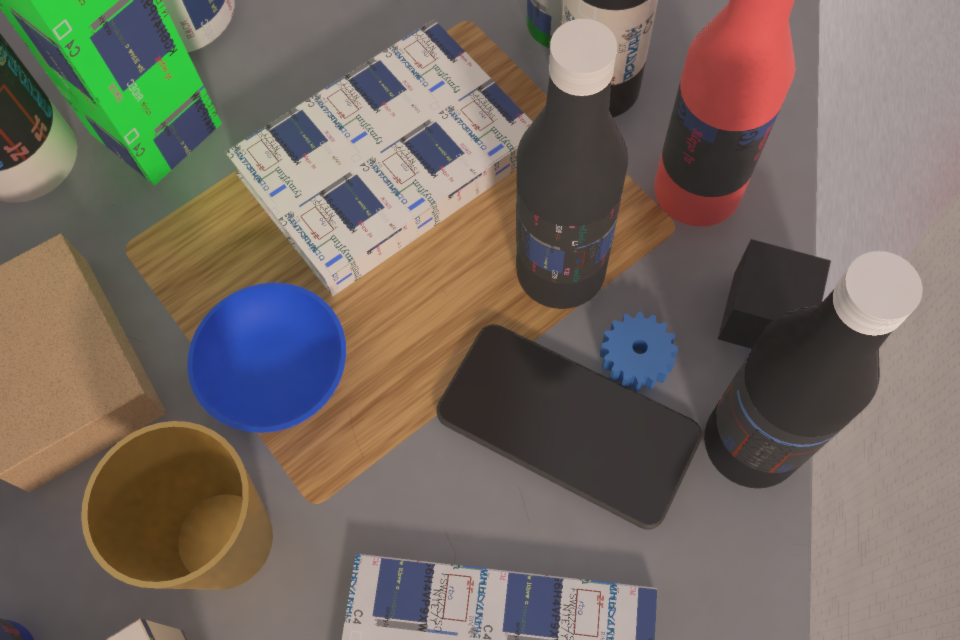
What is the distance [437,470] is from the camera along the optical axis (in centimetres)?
60.1

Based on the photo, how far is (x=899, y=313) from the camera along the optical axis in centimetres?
38.3

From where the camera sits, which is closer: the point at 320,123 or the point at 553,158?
the point at 553,158

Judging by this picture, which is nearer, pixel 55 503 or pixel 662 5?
pixel 55 503

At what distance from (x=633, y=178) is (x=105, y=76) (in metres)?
0.347

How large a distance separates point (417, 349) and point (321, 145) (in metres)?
0.156

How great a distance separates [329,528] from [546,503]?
0.132m

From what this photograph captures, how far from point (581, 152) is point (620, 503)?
218mm

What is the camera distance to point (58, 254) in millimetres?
619

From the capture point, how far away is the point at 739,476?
1.894 ft

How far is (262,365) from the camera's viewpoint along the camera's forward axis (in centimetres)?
62.7

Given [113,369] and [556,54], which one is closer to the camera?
[556,54]

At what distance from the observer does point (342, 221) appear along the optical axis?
638mm

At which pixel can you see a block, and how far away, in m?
(770,290), 0.586 m

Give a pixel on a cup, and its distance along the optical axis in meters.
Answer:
(175, 511), 0.577 meters

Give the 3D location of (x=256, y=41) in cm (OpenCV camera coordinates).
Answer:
(-16.8, -21.0, 73.2)

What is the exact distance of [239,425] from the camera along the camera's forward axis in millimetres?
587

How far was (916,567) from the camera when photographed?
3.214ft

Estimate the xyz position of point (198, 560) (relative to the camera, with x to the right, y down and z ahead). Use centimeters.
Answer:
(-16.8, 14.4, 58.1)
